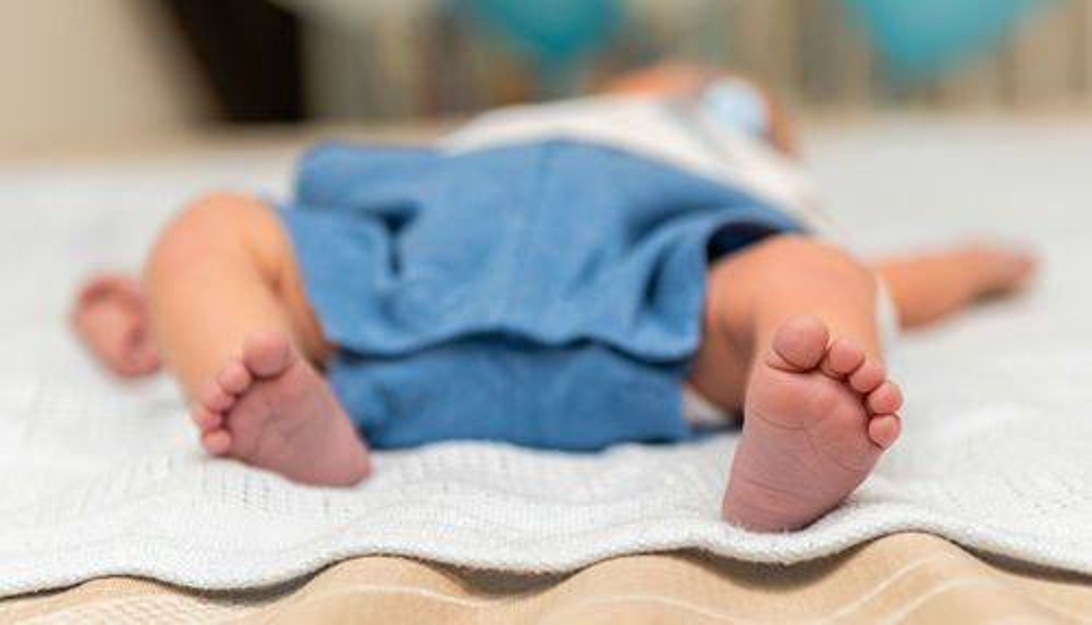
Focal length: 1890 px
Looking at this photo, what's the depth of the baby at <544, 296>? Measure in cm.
82.4
